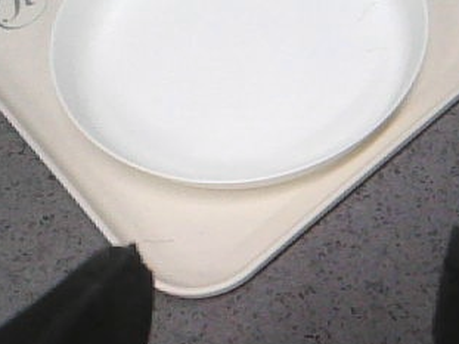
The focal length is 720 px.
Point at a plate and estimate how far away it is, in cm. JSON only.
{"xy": [244, 36], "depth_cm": 37.0}
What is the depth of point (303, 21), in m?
0.37
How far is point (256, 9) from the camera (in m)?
0.38
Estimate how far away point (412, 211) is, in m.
0.31
